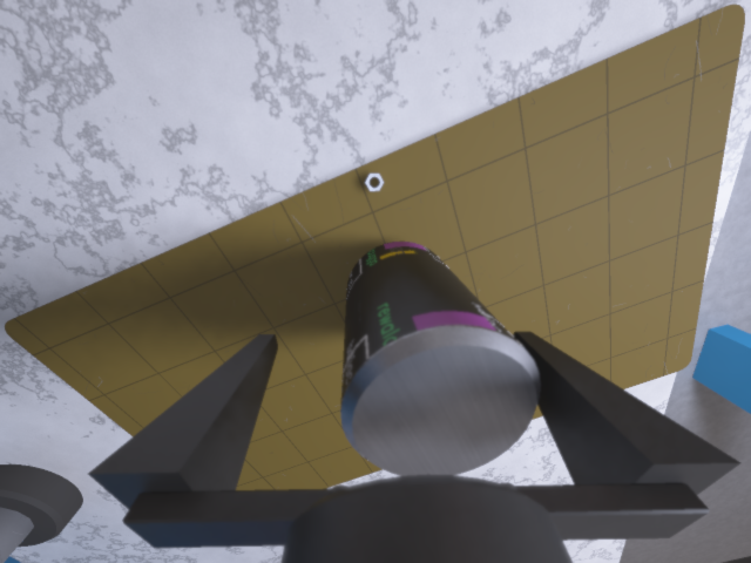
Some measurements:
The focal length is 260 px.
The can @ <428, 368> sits 4 cm from the gripper's fingertips.
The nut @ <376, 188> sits 9 cm from the gripper's fingertips.
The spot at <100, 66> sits 20 cm from the gripper's fingertips.
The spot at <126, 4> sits 20 cm from the gripper's fingertips.
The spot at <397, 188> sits 10 cm from the gripper's fingertips.
